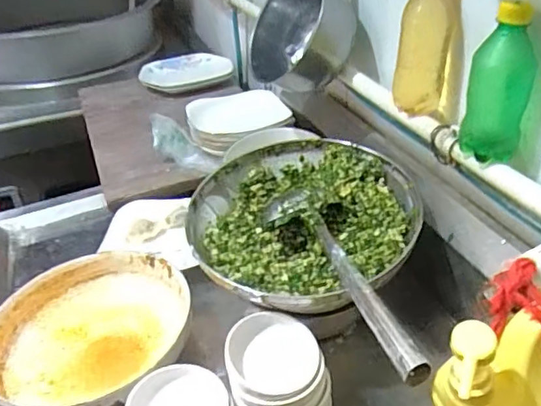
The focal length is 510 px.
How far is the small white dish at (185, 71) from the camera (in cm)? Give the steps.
Opposite edges: (140, 82), (233, 63)
True span ≈ 23.4 cm
Span in pixels = √((233 - 140)² + (82 - 63)²) = 95 px
Distance = focal length × true span / span in pixels = 510 × 23.4 / 95 = 125.6 cm
